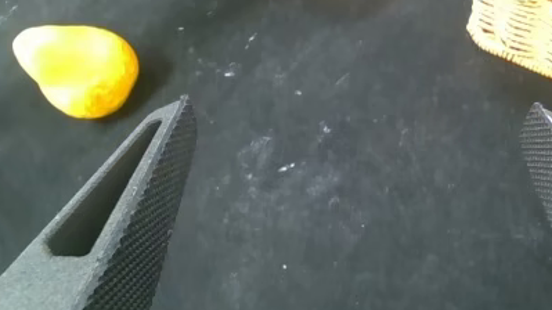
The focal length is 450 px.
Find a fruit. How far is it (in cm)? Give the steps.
Position in the image: (76, 58)
Opposite edges: (75, 26), (75, 116)
Size in the image = 116 - 26 = 90 px
Actual size ≈ 6.8 cm
Distance from the camera = focal length * actual size / size in the image = 450 * 6.8 / 90 = 34.0 cm
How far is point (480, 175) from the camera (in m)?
0.255
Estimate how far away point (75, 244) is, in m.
0.085
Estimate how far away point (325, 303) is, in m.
0.246
